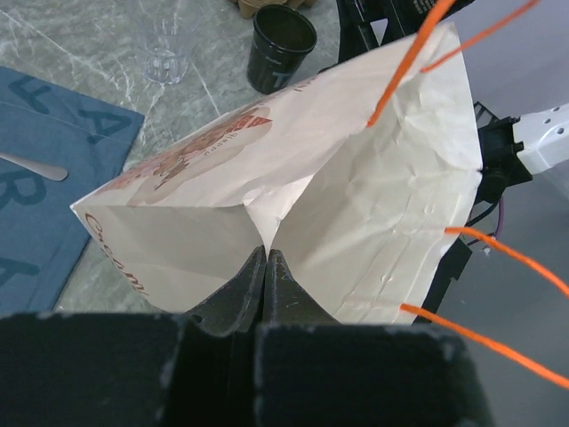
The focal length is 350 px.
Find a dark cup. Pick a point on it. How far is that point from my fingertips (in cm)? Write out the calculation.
Where the fingertips would meet: at (269, 257), depth ≈ 14.9 cm
Dark cup: at (283, 36), depth ≈ 50.2 cm
Ahead = object depth − fingertip depth = 50.2 − 14.9 = 35.3 cm
Right of the fingertips ≈ 0.6 cm
Down from the fingertips ≈ -27.8 cm
Total distance = √(ahead² + right² + down²) = √(35.3² + 0.6² + (-27.8)²) = 44.9 cm
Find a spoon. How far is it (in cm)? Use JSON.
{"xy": [52, 173], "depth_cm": 37.7}
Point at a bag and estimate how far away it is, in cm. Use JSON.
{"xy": [291, 173], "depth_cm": 14.9}
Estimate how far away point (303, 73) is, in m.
0.583
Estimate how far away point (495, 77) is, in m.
0.673
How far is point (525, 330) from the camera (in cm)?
51.3
